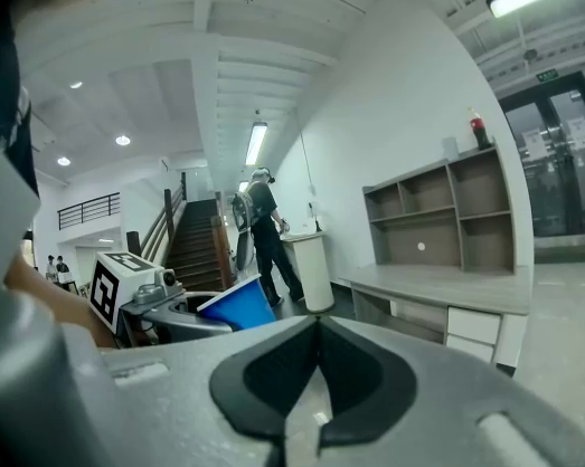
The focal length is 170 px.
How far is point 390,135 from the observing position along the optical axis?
961 mm

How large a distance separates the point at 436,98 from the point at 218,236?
289.8 cm

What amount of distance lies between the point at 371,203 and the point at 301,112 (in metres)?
1.785

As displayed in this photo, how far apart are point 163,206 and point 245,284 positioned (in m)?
5.078

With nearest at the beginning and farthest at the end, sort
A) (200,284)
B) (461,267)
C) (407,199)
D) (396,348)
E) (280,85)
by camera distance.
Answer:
1. (396,348)
2. (461,267)
3. (407,199)
4. (280,85)
5. (200,284)

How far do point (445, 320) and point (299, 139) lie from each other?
253.9cm

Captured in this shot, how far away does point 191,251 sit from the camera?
3.632m

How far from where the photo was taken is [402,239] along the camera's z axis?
1.039m

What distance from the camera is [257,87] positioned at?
172.7 cm

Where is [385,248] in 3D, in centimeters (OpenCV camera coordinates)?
(71.5, 12.1, 118.0)

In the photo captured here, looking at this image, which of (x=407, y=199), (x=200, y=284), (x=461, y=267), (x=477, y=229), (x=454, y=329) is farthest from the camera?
(x=200, y=284)

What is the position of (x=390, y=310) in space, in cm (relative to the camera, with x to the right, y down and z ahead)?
(77.7, 63.2, 115.3)

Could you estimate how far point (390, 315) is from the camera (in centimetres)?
109.6

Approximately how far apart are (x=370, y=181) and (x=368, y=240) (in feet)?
1.692

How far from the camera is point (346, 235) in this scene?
1.679 m

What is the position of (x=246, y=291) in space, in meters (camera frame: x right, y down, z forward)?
(-0.049, 0.060, 0.172)

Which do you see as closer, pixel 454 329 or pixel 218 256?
pixel 454 329

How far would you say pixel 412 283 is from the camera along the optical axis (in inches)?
27.91

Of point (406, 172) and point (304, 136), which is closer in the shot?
point (406, 172)

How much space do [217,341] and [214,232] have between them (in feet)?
9.066

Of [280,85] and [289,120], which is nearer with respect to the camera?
[280,85]

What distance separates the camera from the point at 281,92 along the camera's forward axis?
1.864 meters

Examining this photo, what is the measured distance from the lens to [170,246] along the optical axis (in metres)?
3.728
